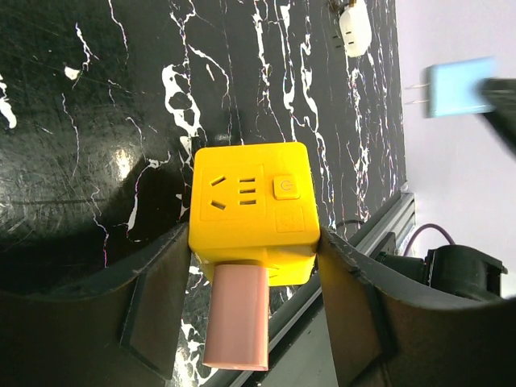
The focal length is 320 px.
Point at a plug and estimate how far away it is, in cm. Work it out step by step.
Location: (253, 238)
Edge pixels: (248, 145), (262, 369)
Apparent size = √((262 - 248)² + (369 - 145)²) = 224 px
Actual size ≈ 10.5 cm
Distance from the camera = focal length · actual size / apparent size = 320 · 10.5 / 224 = 15.0 cm
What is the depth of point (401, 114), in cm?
62.5
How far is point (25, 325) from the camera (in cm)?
4.5
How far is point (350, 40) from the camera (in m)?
0.390
